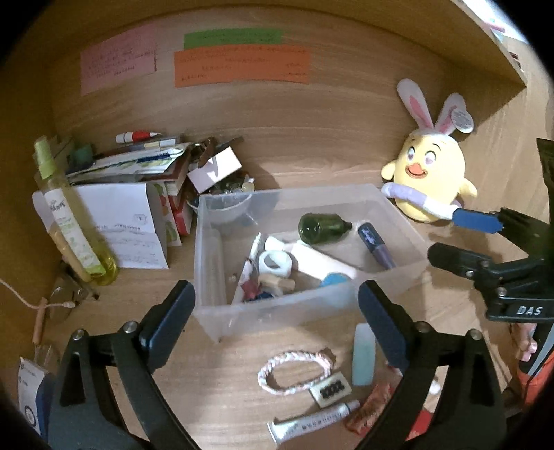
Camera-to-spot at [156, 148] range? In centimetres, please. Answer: Around 23.7 cm.
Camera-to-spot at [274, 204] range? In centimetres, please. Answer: Around 29.0 cm.
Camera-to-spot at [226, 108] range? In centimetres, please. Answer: Around 29.1 cm.
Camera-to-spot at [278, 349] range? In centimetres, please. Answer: Around 19.3 cm.
